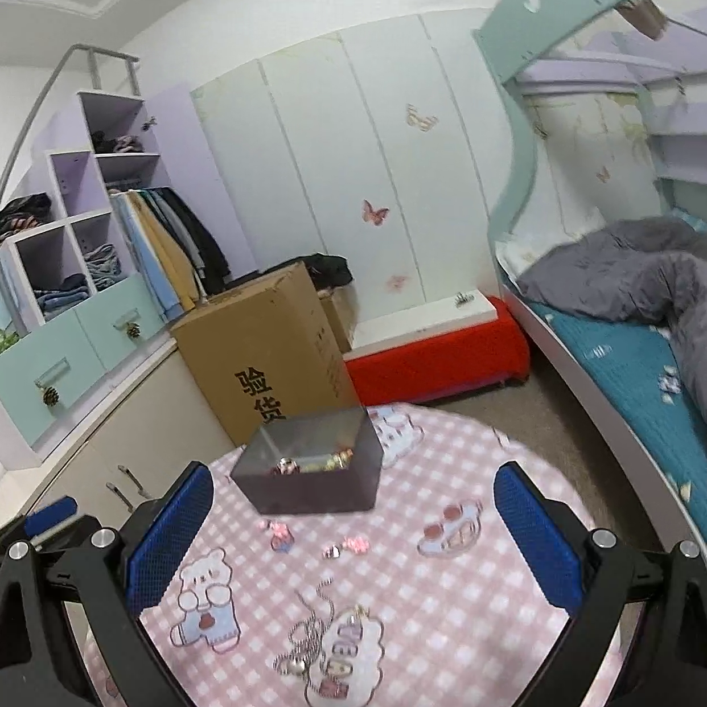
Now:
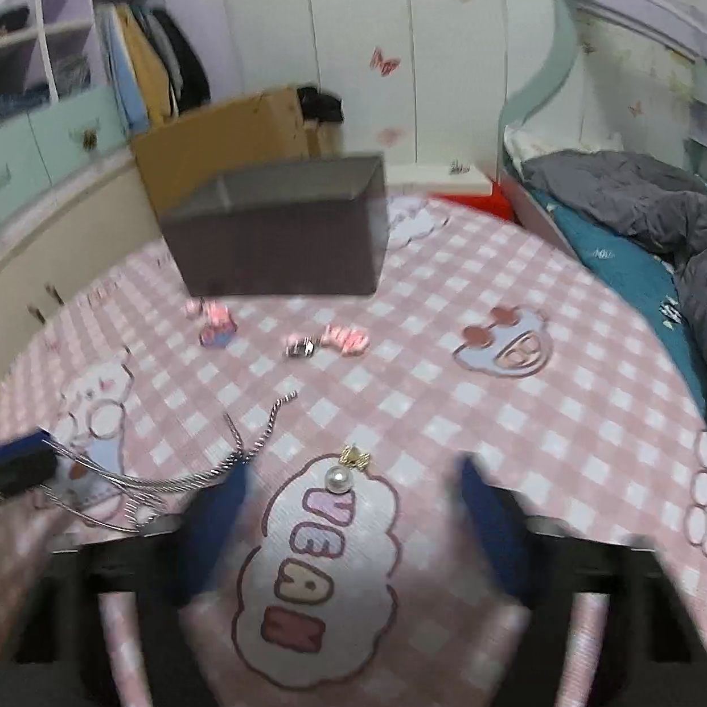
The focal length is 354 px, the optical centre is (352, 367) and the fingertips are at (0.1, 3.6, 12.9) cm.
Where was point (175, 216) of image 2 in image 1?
[243, 471]
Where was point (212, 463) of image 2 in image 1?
[290, 618]
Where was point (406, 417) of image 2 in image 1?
[388, 587]
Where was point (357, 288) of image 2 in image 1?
[362, 507]
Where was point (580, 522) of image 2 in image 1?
[483, 633]
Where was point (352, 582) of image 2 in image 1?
[361, 666]
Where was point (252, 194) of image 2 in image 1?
[290, 446]
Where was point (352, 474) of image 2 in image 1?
[360, 617]
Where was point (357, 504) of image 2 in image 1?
[363, 631]
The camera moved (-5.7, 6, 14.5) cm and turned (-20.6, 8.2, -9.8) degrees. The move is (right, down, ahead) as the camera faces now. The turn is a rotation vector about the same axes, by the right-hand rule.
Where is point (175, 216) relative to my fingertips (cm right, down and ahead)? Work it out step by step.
Match in image 1: (243, 471)
Lens distortion: too large to triangulate
Estimated depth ≈ 20.9 cm
Right of the camera ≈ -12.4 cm
Down from the camera ≈ -10.6 cm
From the fingertips = (right, down, depth) - fingertips = (-12.4, -10.6, 20.9) - (0.1, 3.6, 12.9) = (-12.5, -14.2, 8.0) cm
Is that point where the fingertips would close? no
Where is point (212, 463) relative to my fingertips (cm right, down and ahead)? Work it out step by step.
Match in image 1: (290, 618)
Lens distortion: too large to triangulate
Estimated depth ≈ 15.2 cm
Right of the camera ≈ -6.5 cm
Down from the camera ≈ 4.5 cm
From the fingertips = (right, down, depth) - fingertips = (-6.5, 4.5, 15.2) - (0.1, 3.6, 12.9) = (-6.6, 0.9, 2.3) cm
Is that point where the fingertips would close? no
